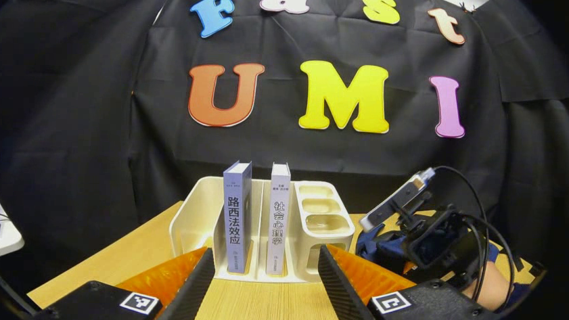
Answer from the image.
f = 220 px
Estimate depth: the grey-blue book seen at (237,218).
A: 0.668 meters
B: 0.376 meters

B

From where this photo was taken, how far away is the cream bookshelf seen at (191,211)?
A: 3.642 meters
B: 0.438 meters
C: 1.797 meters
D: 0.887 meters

B

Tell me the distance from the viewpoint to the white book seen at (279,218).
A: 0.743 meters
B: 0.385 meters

B

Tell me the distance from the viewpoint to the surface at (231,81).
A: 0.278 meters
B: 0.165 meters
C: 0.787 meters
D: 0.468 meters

C

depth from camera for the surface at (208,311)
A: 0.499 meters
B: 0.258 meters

B

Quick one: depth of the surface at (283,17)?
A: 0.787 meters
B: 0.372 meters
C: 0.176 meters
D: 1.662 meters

A

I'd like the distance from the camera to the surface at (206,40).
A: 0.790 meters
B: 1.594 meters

A

